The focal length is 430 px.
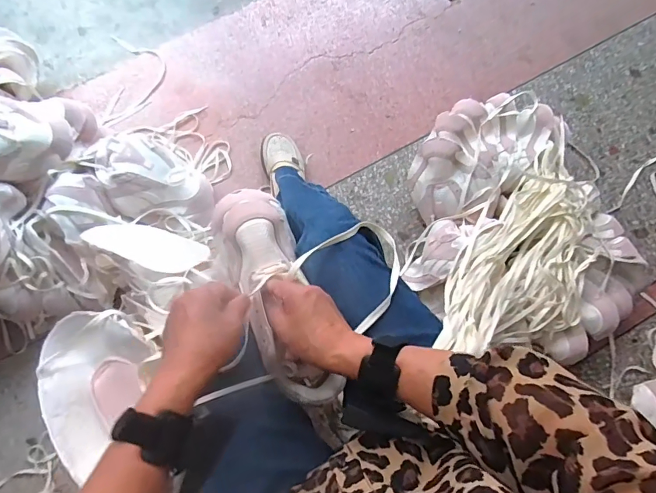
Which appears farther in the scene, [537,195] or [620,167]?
[620,167]

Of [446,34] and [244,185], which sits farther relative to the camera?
[446,34]

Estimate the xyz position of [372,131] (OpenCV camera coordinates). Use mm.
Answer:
(110, -288, 1080)

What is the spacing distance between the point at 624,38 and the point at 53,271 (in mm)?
1682

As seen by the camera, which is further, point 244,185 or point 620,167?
point 620,167

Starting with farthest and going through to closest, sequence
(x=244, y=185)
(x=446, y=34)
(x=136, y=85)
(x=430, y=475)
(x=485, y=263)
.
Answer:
(x=446, y=34), (x=136, y=85), (x=244, y=185), (x=485, y=263), (x=430, y=475)

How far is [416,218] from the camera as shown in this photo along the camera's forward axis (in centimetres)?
100.7

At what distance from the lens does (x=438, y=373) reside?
35.3cm

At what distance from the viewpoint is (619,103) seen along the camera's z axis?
1.21 m

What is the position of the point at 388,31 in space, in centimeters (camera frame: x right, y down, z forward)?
(16.6, -59.1, 118.8)

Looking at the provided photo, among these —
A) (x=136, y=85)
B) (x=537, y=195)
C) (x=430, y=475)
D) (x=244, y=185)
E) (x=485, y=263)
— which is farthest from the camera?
(x=136, y=85)

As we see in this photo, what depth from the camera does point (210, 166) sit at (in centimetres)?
101.4

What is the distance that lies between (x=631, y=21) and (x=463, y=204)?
104.0 centimetres

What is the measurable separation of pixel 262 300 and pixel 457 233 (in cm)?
51.7

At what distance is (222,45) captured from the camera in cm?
114.4

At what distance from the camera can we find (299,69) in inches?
44.09

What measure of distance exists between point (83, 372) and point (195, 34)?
3.035 ft

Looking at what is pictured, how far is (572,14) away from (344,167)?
870 mm

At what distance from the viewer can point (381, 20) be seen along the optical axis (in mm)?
1201

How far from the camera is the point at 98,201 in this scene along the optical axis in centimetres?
87.7

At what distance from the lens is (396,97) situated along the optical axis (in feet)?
3.66

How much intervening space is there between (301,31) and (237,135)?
1.209 ft

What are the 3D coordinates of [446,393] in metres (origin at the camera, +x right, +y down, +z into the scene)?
(0.095, 0.117, 0.345)
